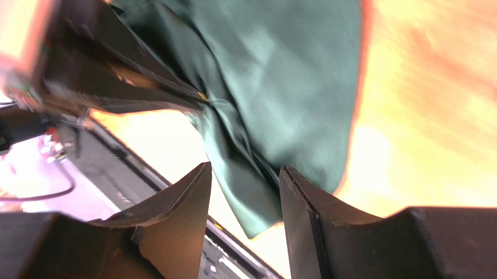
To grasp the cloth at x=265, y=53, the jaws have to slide right.
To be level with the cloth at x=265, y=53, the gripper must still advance 0.09 m.
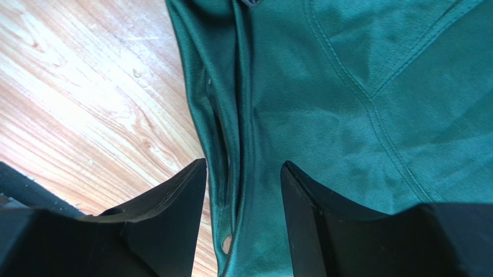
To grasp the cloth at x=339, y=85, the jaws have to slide right.
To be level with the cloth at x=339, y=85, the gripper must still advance 0.05 m.
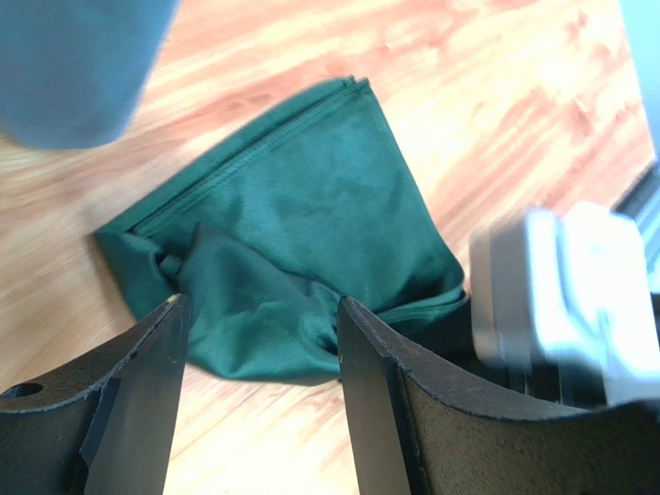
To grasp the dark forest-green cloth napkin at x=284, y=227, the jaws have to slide right.
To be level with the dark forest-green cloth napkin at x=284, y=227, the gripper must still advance 0.10 m.
